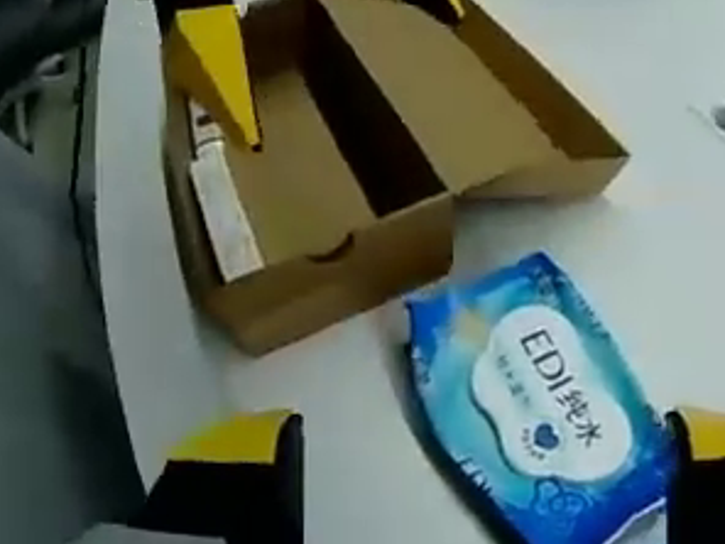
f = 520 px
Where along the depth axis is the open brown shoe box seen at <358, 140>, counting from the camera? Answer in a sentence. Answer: The open brown shoe box seen at <358, 140> sits 42.7 cm from the camera.
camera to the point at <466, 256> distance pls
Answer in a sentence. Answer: From the lens, the point at <466, 256> is about 37.0 cm away.
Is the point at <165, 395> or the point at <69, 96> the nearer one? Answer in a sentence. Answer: In the depth comparison of the point at <165, 395> and the point at <69, 96>, the closer one is the point at <165, 395>.
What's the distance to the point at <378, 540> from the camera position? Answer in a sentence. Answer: The z-distance from the camera to the point at <378, 540> is 28.1 cm.
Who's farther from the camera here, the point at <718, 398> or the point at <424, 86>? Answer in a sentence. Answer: Looking at the point at <718, 398> and the point at <424, 86>, the one further back is the point at <424, 86>.
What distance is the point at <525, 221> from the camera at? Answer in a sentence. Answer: The distance between the lens and the point at <525, 221> is 37.8 cm.
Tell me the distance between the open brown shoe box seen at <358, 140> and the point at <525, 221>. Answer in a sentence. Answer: As the crow flies, the open brown shoe box seen at <358, 140> to the point at <525, 221> is 15.5 cm.
